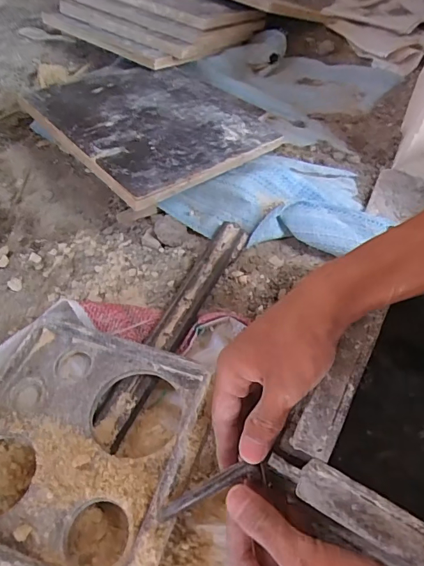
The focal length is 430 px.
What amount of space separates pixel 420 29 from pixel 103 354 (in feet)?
3.08

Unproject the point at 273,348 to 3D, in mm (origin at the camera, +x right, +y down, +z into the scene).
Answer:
(40, 42, 278)

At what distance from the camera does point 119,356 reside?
1.283ft

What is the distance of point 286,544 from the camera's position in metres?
0.25

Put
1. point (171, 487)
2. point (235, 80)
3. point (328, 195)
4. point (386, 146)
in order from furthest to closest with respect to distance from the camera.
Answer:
point (235, 80) → point (386, 146) → point (328, 195) → point (171, 487)

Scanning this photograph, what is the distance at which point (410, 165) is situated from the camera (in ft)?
1.92

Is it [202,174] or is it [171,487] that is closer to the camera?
[171,487]

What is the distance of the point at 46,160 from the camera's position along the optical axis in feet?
1.85

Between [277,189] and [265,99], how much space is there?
0.21 metres

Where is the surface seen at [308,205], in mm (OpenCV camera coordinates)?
(113, -91, 507)

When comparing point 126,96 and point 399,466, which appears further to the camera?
point 126,96

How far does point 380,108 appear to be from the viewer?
0.71 metres

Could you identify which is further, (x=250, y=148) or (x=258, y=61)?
(x=258, y=61)

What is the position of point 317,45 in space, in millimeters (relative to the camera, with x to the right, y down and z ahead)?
(199, -450, 819)

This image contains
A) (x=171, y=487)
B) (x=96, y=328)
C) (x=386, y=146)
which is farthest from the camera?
(x=386, y=146)

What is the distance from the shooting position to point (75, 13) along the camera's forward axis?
0.67 metres

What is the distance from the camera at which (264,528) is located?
0.26 metres

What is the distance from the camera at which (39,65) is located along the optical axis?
66.1cm

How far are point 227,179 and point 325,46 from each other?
474 millimetres

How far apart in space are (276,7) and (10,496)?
81.2 cm

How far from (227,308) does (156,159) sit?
0.19m

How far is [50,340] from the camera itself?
0.41m

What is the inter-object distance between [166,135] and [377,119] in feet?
1.20
